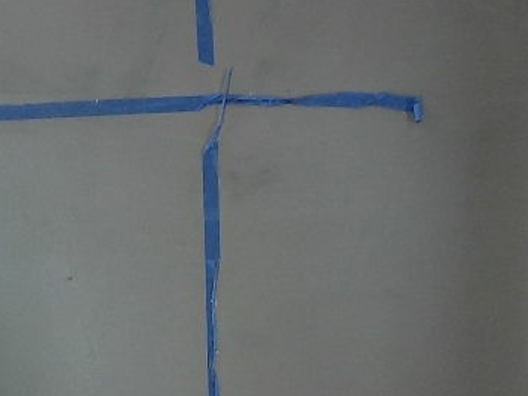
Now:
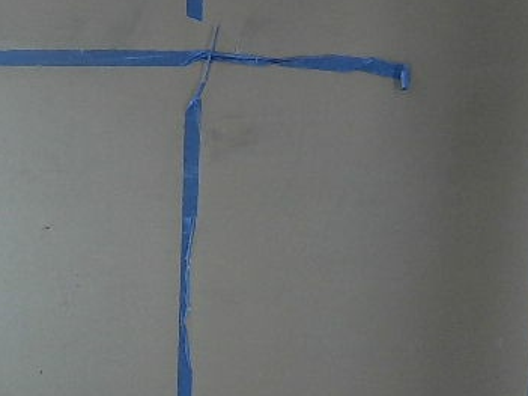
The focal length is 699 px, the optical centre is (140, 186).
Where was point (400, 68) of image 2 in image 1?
[413, 101]
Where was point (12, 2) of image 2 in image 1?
[25, 56]
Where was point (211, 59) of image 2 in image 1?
[225, 102]
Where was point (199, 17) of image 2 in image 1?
[211, 62]
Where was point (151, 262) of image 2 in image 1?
[175, 308]
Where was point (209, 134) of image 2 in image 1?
[227, 176]
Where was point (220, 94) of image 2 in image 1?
[236, 136]
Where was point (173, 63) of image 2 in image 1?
[188, 109]
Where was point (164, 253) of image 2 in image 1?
[189, 298]
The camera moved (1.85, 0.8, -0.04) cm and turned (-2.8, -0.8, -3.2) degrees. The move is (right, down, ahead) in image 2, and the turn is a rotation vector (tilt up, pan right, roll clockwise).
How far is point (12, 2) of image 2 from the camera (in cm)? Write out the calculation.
Match in image 1: (25, 56)
Lens distortion: small
Corrected for the turn = (25, 56) rotated by (2.8, 0.8, 3.2) degrees = (42, 15)
Disparity in x = 42 - 12 = 30 px
Pixels from centre = 42 - 140 = -98 px
Depth = (focal length · move right - pixels from centre · move ahead) / disparity = (699 · 1.85 - (-98) · (-0.04)) / 30 = (1293.15 - 3.92) / 30 = 1289.23 / 30 = 43.0 cm
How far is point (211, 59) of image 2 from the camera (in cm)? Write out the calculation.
Match in image 1: (225, 102)
Lens distortion: small
Corrected for the turn = (225, 102) rotated by (2.8, 0.8, 3.2) degrees = (241, 72)
Disparity in x = 241 - 211 = 30 px
Pixels from centre = 241 - 140 = 101 px
Depth = (focal length · move right - pixels from centre · move ahead) / disparity = (699 · 1.85 - 101 · (-0.04)) / 30 = (1293.15 - (-4.04)) / 30 = 1297.19 / 30 = 43.2 cm
